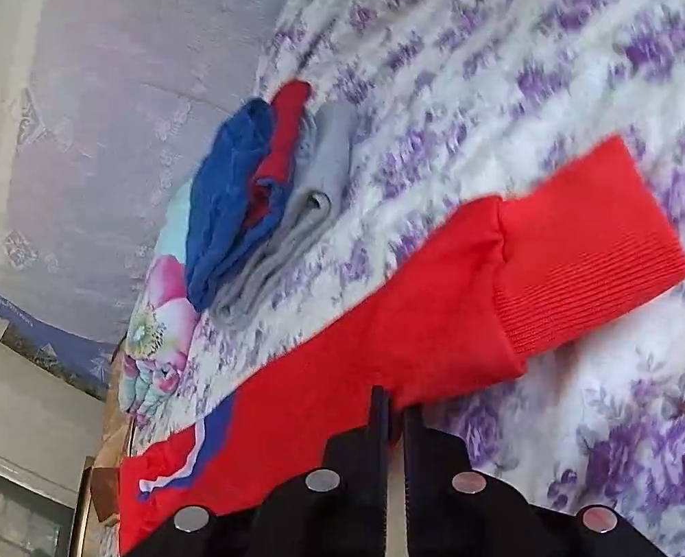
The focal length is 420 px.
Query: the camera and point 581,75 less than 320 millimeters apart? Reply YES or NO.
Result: YES
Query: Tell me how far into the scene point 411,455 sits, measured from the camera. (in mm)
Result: 91 millimeters
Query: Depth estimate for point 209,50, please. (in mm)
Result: 622 millimeters
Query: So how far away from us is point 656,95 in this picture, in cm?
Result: 11.5 centimeters
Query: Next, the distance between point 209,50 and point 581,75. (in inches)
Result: 25.5 inches
